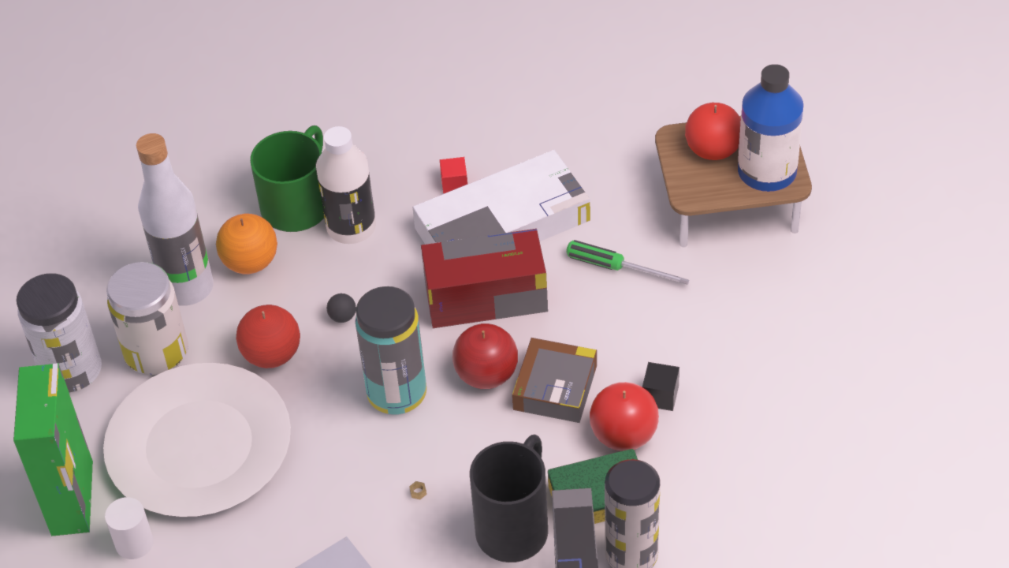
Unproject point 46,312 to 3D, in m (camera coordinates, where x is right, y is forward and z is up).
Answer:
(-0.473, 2.103, -0.029)

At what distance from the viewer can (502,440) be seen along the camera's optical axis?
2.135 m

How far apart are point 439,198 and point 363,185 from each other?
0.315 feet

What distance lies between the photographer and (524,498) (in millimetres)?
1962

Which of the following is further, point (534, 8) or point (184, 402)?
point (534, 8)

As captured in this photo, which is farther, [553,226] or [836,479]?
[553,226]

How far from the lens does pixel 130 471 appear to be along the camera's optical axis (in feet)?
6.946

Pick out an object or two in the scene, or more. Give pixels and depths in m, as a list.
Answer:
- cube (453, 173): 2.340 m
- box (485, 278): 2.188 m

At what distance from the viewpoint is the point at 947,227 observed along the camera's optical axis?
229.5 centimetres

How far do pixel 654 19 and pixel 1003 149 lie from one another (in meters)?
0.460

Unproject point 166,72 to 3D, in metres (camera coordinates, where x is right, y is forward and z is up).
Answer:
(-0.416, 2.507, 0.260)

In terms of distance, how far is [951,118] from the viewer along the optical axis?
7.879 ft

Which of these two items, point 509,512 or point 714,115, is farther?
point 714,115

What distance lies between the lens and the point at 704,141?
2.241 m

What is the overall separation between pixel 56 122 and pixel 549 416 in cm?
74.6

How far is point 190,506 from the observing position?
2.084 m

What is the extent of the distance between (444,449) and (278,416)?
181 mm

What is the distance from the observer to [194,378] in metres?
2.190
